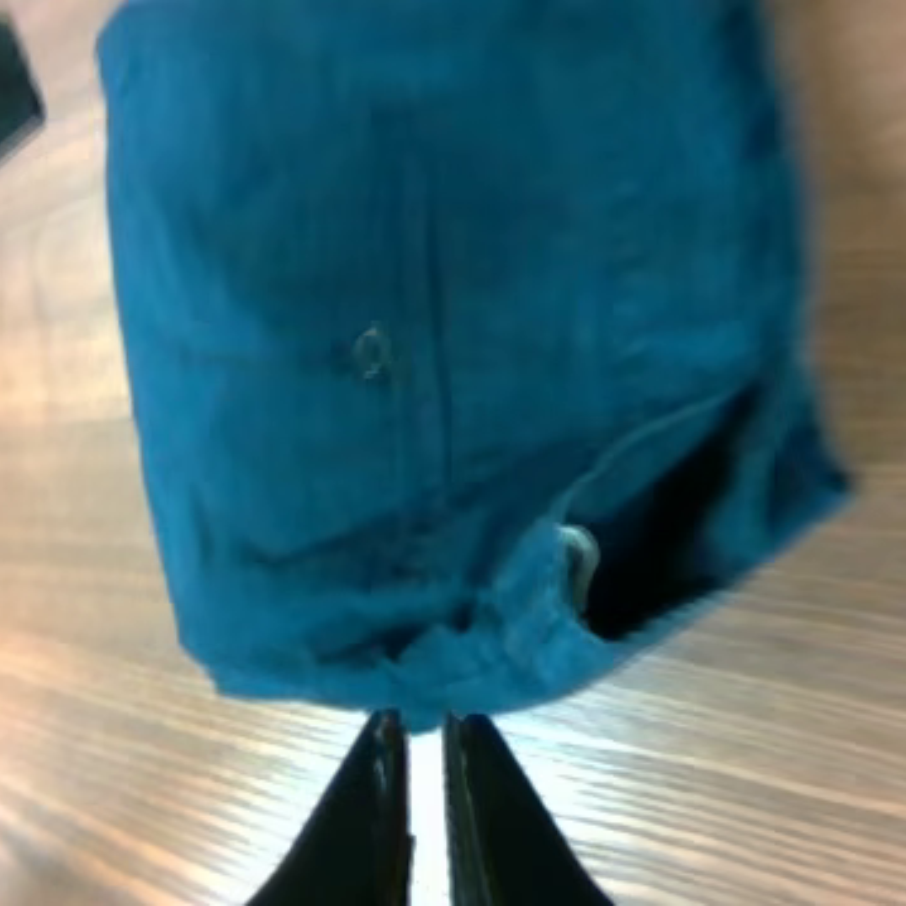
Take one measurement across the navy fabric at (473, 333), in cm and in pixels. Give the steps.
True size ≈ 22.8 cm
Edge pixels: (133, 385), (804, 283)
Apparent size = √((804 - 133)² + (385 - 283)²) = 679 px
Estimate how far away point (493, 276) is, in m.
0.248
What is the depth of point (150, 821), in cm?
41.0
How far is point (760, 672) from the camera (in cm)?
24.0
